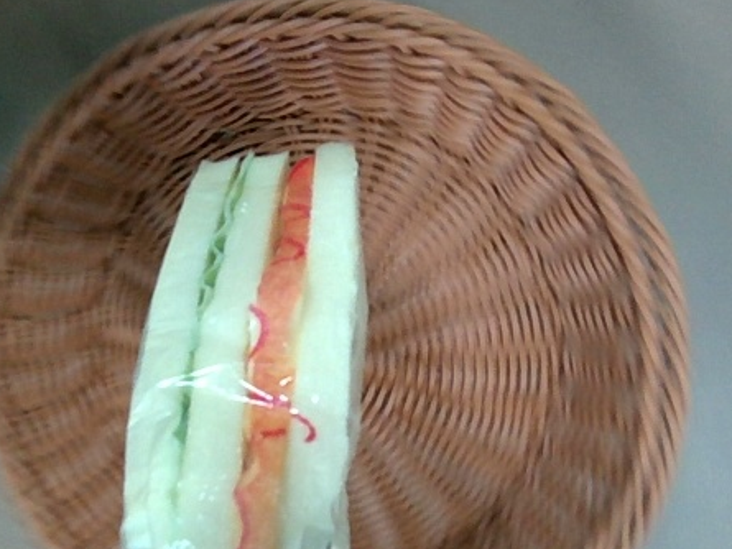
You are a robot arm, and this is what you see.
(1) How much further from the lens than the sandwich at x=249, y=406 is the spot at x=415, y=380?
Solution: 157 millimetres
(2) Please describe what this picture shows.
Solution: A sandwich with white bread and green and orange-red fillings, wrapped in clear plastic, sits in a round brown wicker basket.
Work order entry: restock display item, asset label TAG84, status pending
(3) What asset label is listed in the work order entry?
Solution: TAG84
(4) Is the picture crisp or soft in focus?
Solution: The picture is rather soft and slightly blurry.
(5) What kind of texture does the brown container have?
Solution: It has a woven, wicker-like texture with ridges running out from the middle.
